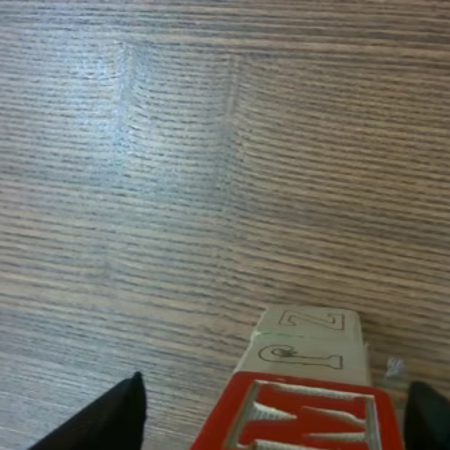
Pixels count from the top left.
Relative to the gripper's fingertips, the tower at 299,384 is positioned 0.5 cm right, 1.2 cm up and 0.8 cm back.
